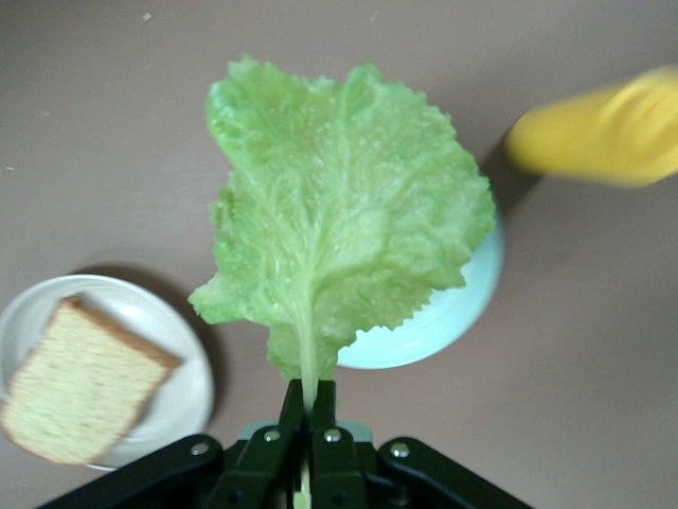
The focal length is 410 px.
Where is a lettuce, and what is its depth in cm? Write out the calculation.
Position in the image: (339, 223)
Opposite edges: (224, 321), (414, 92)
Apparent span = √((414 − 224)² + (321 − 92)²) = 298 px
Physical span ≈ 12.4 cm
Depth = focal length × physical span ÷ apparent span = 410 × 12.4 ÷ 298 = 17.1 cm
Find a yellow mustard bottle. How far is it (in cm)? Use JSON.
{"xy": [599, 139], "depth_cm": 19.3}
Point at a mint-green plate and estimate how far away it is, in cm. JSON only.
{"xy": [445, 319], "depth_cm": 34.7}
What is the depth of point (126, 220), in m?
0.357
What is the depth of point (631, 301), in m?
0.353
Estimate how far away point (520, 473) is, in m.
0.403
